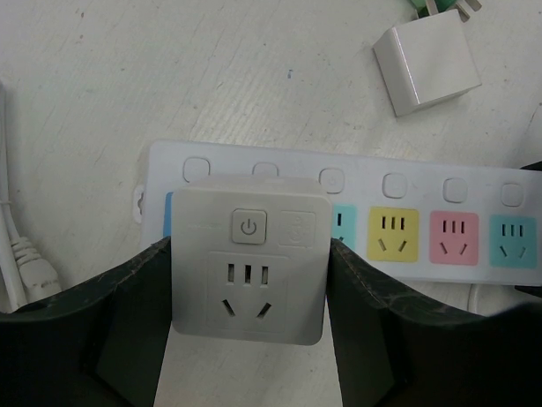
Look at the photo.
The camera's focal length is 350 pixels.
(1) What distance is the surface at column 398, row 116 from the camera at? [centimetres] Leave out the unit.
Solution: 25.7
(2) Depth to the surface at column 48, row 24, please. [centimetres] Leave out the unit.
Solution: 22.9
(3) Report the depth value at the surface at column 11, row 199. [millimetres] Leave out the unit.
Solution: 222
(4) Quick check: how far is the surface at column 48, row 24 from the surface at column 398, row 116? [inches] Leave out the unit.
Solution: 10.0
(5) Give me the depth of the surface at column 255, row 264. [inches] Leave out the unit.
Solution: 4.9
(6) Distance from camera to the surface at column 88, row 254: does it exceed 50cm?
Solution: no
